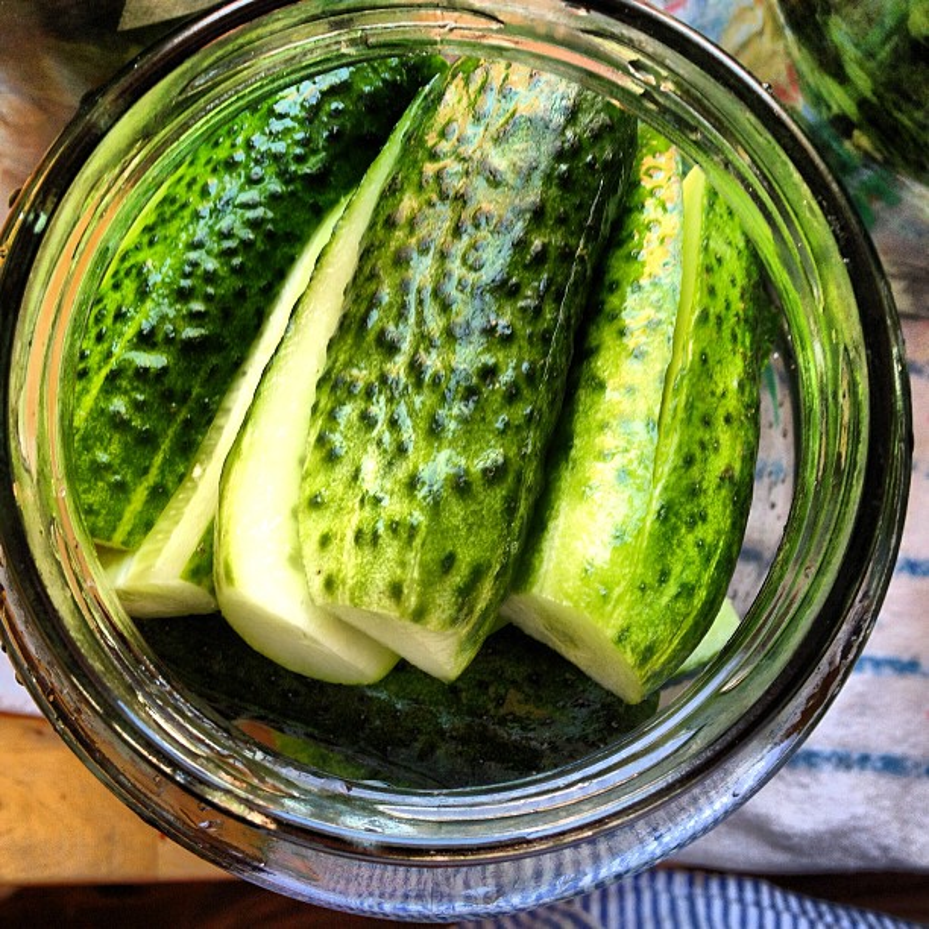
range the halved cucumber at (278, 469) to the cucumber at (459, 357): 2.7 centimetres
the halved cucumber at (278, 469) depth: 22.2 centimetres
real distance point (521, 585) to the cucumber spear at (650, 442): 2.4 centimetres
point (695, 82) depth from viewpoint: 21.4 centimetres
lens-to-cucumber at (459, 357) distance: 21.4 centimetres
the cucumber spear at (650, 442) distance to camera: 22.2 centimetres
